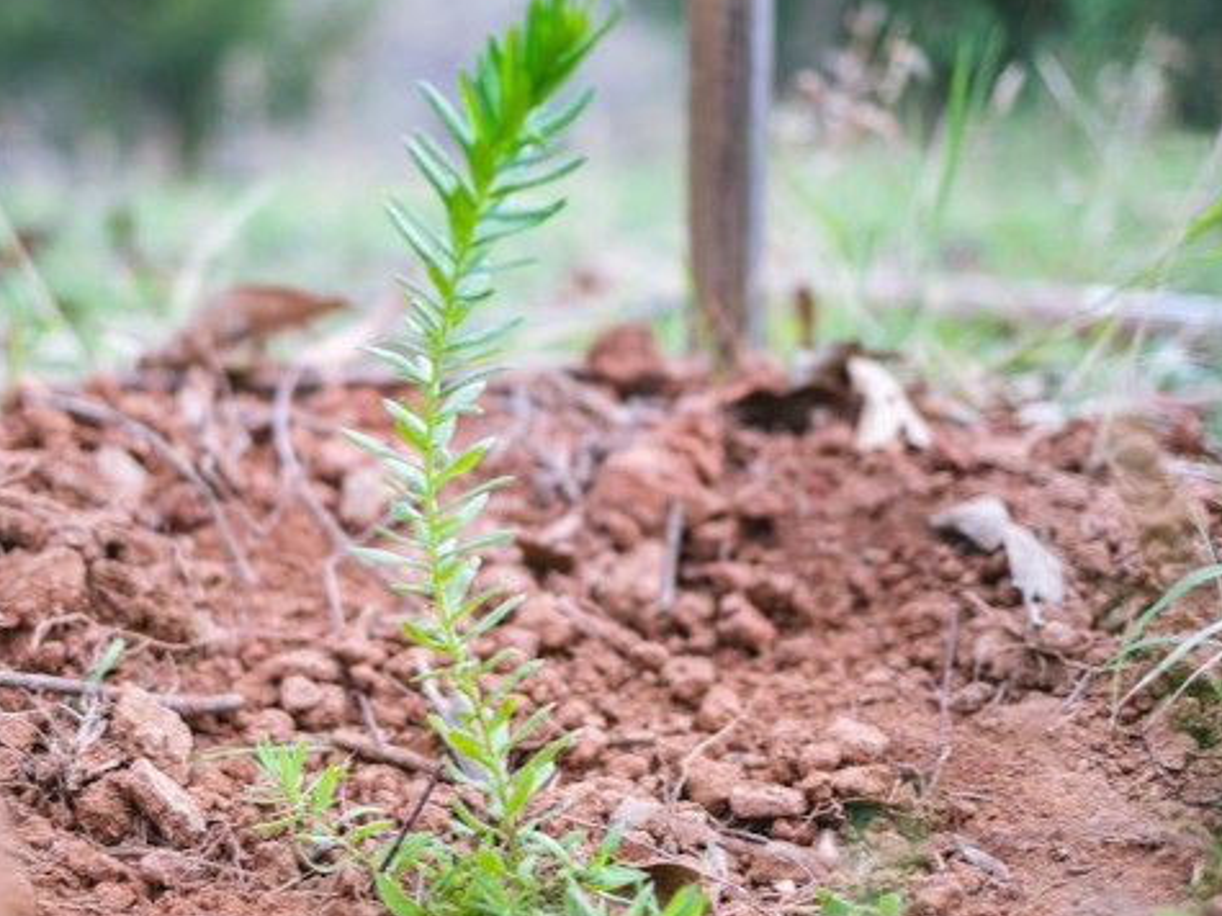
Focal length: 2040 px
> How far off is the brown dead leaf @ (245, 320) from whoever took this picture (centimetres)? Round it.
about 83 centimetres
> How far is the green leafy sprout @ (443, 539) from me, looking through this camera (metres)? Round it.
about 0.50 metres
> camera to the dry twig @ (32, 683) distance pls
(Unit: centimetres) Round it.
about 57 centimetres
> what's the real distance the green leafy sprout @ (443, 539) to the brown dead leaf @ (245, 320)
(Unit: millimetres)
about 352 millimetres
